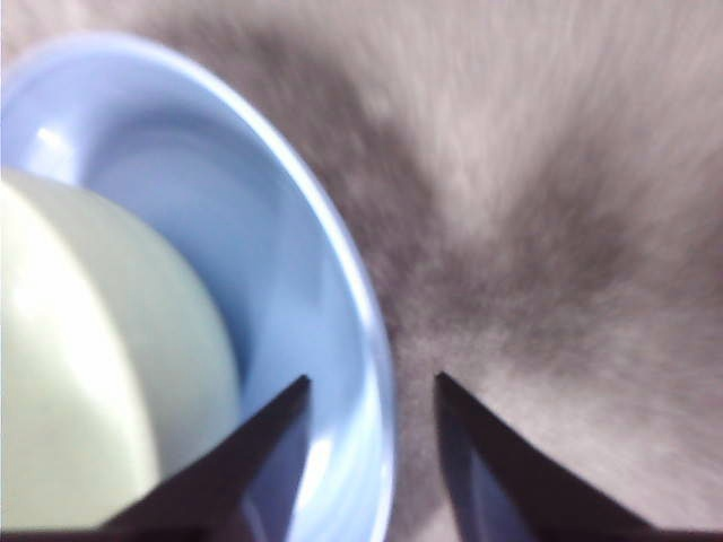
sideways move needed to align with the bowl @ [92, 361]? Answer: It's 60 mm to the left.
